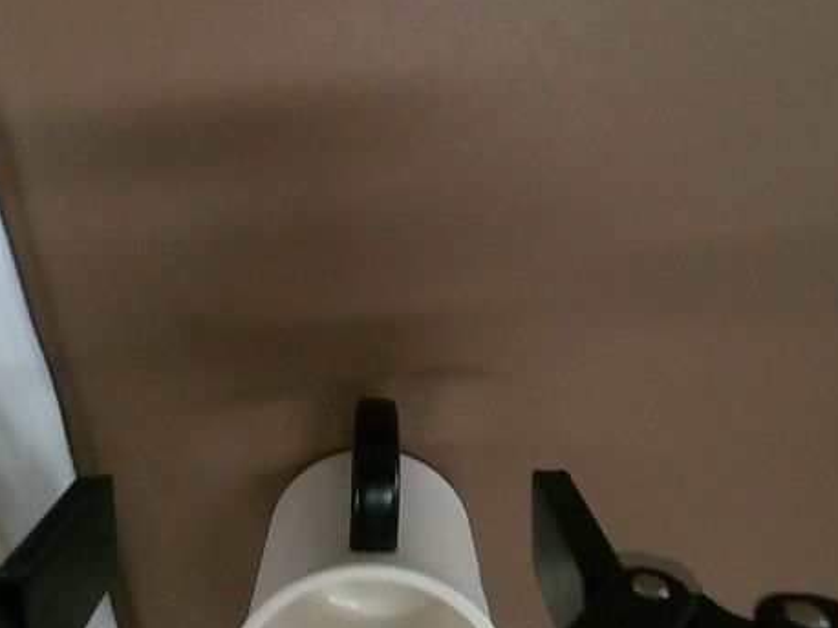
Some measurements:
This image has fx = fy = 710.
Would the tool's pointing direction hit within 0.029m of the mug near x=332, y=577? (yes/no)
No
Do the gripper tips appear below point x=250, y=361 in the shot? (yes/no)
Yes
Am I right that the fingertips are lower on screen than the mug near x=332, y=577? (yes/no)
No
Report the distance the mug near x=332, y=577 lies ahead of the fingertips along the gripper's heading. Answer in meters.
0.055m
